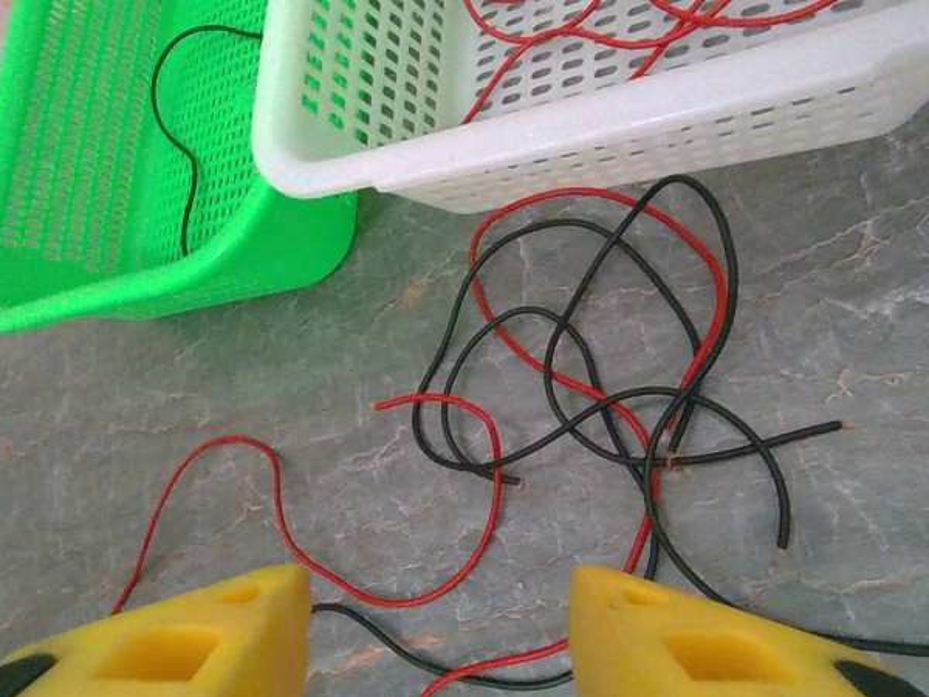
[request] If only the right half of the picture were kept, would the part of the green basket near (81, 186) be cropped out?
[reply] Yes
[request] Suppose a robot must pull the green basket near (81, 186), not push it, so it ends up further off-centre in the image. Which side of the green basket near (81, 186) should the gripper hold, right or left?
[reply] Left
